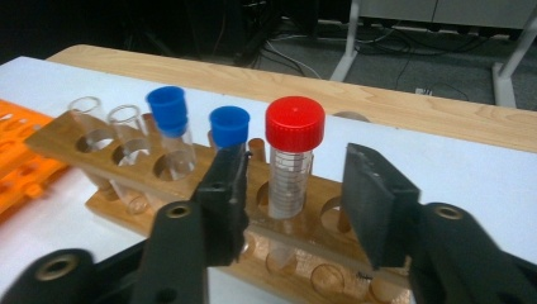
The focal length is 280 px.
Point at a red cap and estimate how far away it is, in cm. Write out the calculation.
Position in the image: (295, 113)
Edges: (266, 124), (323, 124)
Size in the image = 323 - 266 = 57 px
Actual size ~ 1.9 cm
Depth = focal length * actual size / size in the image = 280 * 1.9 / 57 = 9.3 cm
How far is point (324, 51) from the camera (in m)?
1.738
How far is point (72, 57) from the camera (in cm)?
49.6
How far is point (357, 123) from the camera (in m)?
0.286
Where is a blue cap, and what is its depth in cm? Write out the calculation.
Position in the image: (229, 117)
Edges: (212, 129), (247, 123)
Size in the image = sqrt((247 - 212)**2 + (129 - 123)**2) = 36 px
Actual size ~ 1.4 cm
Depth = focal length * actual size / size in the image = 280 * 1.4 / 36 = 10.9 cm
